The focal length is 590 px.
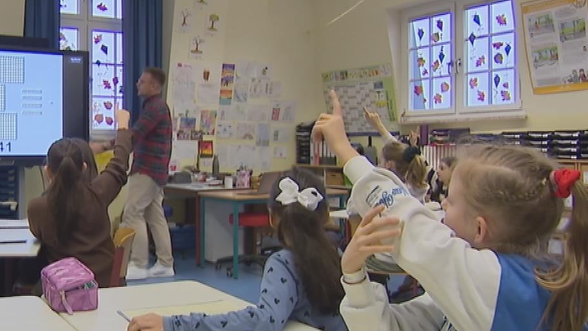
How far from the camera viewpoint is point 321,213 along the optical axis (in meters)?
1.69

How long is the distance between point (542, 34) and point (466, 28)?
2.88ft

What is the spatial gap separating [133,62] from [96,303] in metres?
4.80

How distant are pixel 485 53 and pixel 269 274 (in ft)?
16.4

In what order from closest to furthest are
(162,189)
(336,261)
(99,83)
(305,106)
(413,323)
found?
(413,323)
(336,261)
(162,189)
(99,83)
(305,106)

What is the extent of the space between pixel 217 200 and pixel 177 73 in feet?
4.77

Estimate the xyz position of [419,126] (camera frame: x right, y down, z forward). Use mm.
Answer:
(1231, -397, 6428)

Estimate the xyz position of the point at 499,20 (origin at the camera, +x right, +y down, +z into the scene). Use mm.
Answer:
(1830, -1331, 5934)

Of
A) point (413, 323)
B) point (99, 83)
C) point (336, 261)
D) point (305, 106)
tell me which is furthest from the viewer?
point (305, 106)

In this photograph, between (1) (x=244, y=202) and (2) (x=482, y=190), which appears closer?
(2) (x=482, y=190)

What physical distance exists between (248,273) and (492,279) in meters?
4.32

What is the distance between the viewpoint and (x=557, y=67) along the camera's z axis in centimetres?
536

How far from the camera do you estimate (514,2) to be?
560cm

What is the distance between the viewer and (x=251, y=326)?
1.40 m

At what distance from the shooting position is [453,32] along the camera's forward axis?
6.26 metres

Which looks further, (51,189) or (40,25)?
(40,25)

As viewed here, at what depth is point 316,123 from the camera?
4.65 feet

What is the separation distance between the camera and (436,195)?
14.1ft

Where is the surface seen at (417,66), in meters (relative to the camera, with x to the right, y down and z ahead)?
(1.23, -1.03, 6.57)

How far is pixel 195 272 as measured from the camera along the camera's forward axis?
5.28m

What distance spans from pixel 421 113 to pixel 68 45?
3.71m

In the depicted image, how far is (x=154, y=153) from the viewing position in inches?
190

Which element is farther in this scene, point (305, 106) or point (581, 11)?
point (305, 106)
